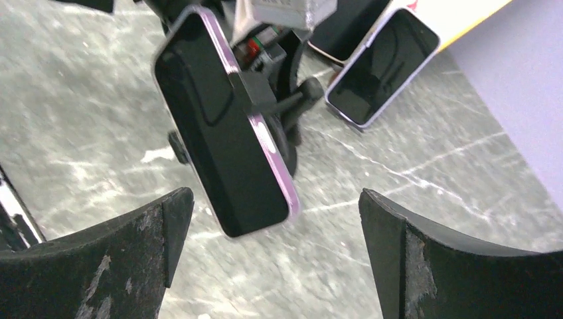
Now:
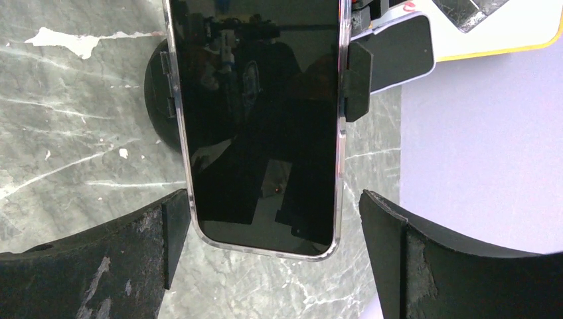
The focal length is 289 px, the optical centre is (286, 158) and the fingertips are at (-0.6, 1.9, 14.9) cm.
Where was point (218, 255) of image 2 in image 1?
[316, 283]
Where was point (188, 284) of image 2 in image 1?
[294, 313]
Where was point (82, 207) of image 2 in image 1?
[192, 255]
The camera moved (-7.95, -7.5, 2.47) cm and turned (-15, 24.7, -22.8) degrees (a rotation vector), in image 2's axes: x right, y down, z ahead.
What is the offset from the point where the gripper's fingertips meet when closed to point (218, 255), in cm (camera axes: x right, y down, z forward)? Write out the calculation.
Match in image 1: (316, 283)
Lens distortion: small
Without the rotation = (316, 283) rotated by (15, -24.7, 22.8) degrees = (155, 184)
Disparity in y = 184 - 255 = -71 px
Pixels from centre = 184 - 158 = 26 px
Depth = (focal length * move down - pixels from centre * move ahead) / disparity = (289 * (-7.5) - 26 * 2.47) / (-71) = (-2167.5 - 64.22) / (-71) = -2231.72 / (-71) = 31.4 cm
Right of the camera = (x - centre x) * depth / focal length = (218 - 286) * 31.4 / 289 = -7.4 cm
Down from the camera = (y - centre y) * depth / focal length = (255 - 158) * 31.4 / 289 = 10.5 cm
From the fingertips = (right, down, depth) - fingertips = (-7.4, 10.5, 31.4) - (-0.6, 1.9, 14.9) = (-6.8, 8.6, 16.5) cm
If I closed now, would that point be between the fingertips? no
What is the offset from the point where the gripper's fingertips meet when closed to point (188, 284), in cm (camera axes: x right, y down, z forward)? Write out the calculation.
Match in image 1: (294, 313)
Lens distortion: small
Without the rotation = (294, 313) rotated by (15, -24.7, 22.8) degrees = (121, 205)
Disparity in y = 205 - 284 = -79 px
Pixels from centre = 205 - 158 = 47 px
Depth = (focal length * move down - pixels from centre * move ahead) / disparity = (289 * (-7.5) - 47 * 2.47) / (-79) = (-2167.5 - 116.09) / (-79) = -2283.59 / (-79) = 28.9 cm
Right of the camera ≈ -10.0 cm
Down from the camera ≈ 12.8 cm
From the fingertips = (right, down, depth) - fingertips = (-10.0, 12.8, 28.9) - (-0.6, 1.9, 14.9) = (-9.4, 10.9, 14.0) cm
If I closed now, would that point be between the fingertips? no
